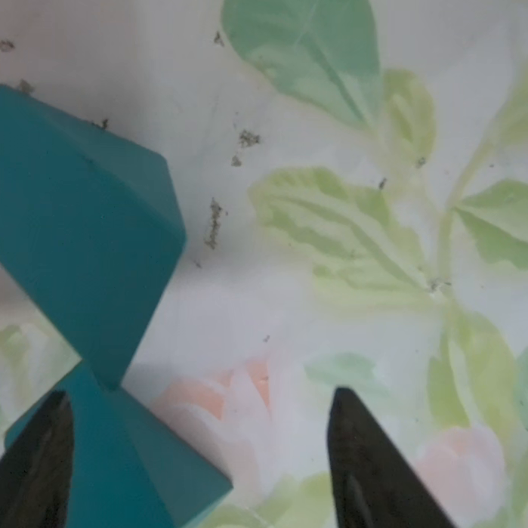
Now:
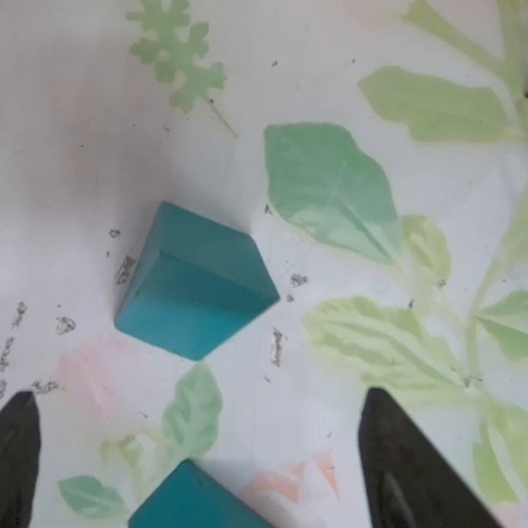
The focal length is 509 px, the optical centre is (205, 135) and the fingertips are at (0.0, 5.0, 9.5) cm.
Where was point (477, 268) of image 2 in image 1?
[463, 147]
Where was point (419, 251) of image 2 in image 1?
[400, 117]
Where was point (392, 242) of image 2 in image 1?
[369, 103]
